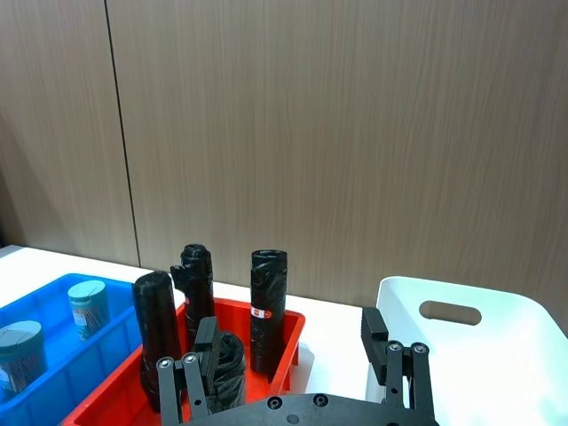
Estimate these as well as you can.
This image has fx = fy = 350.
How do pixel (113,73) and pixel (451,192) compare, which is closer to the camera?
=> Pixel (451,192)
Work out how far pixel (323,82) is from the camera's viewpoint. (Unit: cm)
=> Around 54.0 centimetres
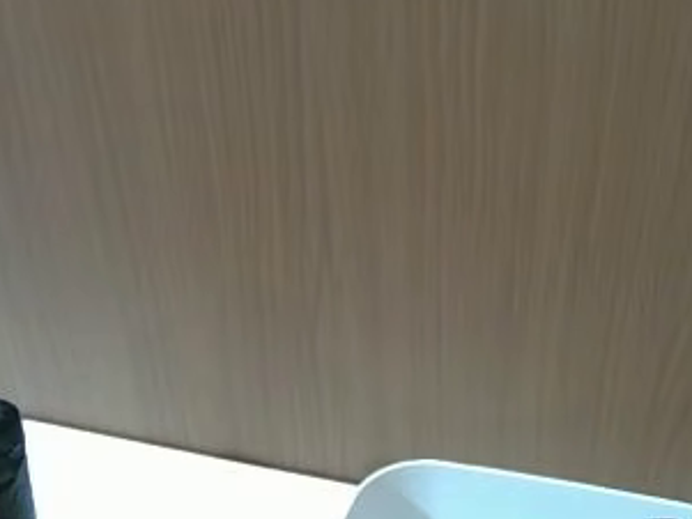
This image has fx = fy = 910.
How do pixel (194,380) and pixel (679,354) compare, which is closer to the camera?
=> Pixel (679,354)
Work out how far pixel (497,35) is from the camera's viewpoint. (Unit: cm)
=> Around 39.2 centimetres
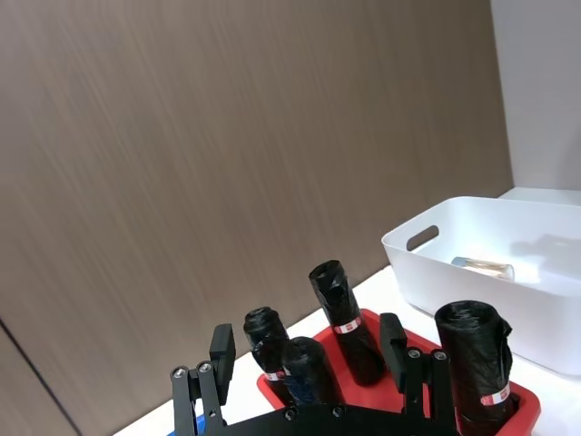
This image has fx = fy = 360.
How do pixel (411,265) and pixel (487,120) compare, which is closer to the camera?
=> Pixel (411,265)
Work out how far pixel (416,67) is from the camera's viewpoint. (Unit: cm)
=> Around 69.6 centimetres
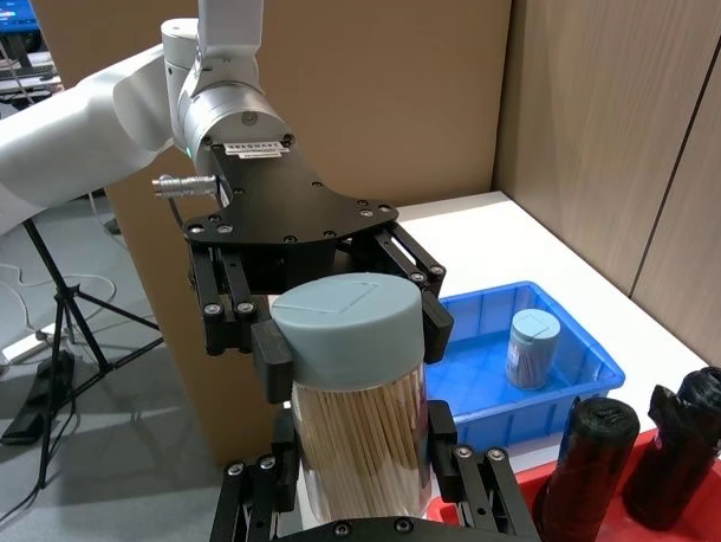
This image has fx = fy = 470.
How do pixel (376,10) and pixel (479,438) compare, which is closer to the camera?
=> Pixel (479,438)
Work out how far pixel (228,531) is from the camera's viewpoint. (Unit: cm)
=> Around 12.1 centimetres
